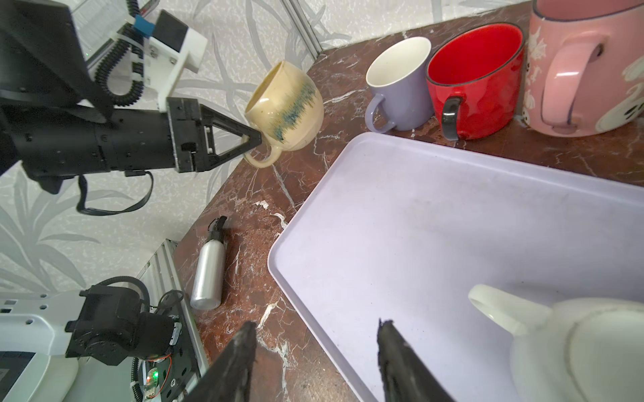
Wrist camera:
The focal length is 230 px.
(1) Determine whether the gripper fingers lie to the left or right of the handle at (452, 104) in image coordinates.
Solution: left
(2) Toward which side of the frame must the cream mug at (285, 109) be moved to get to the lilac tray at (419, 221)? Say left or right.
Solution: right
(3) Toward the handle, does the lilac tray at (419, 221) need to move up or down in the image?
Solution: up
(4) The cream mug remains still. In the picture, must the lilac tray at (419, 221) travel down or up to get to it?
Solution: up
